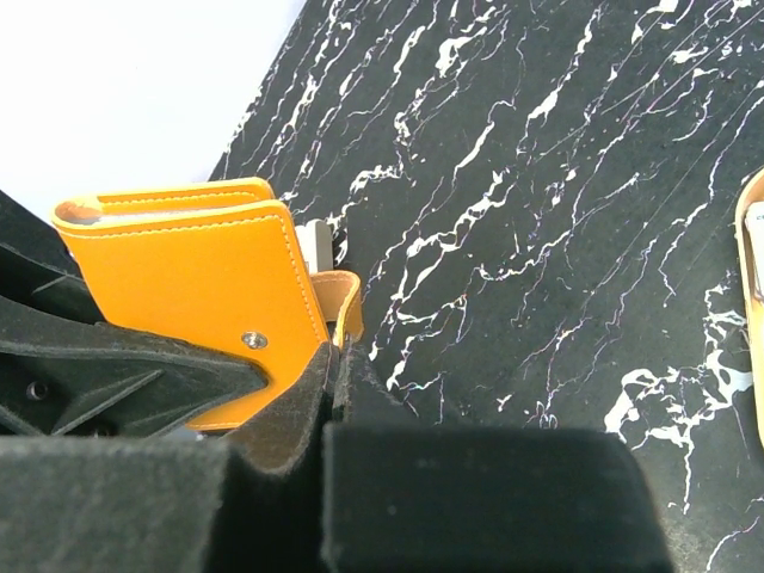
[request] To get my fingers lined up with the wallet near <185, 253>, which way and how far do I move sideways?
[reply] left by 4.6 cm
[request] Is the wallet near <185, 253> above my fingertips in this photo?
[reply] yes
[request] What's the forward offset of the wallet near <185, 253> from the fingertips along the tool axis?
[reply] roughly 2.5 cm
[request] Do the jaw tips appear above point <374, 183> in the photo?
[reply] no
